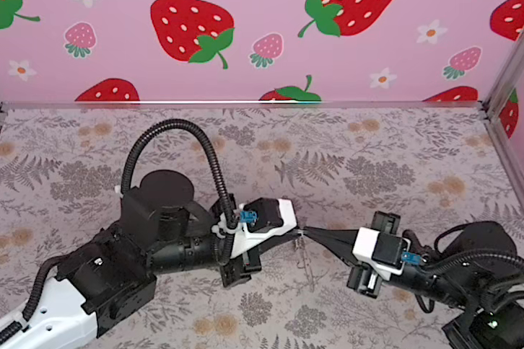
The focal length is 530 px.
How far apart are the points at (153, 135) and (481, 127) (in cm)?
97.9
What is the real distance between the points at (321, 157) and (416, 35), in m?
0.333
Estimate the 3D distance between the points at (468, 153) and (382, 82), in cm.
24.7
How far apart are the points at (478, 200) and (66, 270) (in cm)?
87.9
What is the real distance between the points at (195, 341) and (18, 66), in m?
0.727
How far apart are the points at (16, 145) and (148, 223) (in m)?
0.759
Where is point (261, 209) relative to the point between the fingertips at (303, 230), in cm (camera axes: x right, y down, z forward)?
-6.2, -3.8, -11.5
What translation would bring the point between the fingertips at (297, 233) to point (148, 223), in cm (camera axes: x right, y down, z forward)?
-16.8, -3.0, -14.3
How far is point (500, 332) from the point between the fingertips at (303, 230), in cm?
23.7
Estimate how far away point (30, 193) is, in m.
1.085
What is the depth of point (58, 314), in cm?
49.5
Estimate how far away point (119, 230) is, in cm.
55.9
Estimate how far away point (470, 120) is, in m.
1.217
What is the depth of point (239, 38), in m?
1.138
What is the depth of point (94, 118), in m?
1.214
